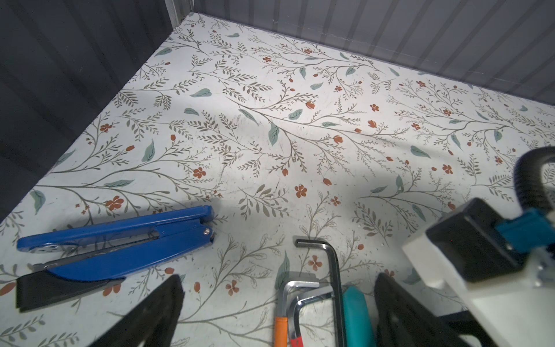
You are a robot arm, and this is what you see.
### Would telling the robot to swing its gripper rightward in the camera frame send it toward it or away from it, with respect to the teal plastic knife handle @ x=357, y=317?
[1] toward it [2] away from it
[1]

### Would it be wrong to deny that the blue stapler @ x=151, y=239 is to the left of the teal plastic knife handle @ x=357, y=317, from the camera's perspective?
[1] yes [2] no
[1]

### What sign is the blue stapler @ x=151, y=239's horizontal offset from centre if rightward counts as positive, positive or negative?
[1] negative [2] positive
[1]

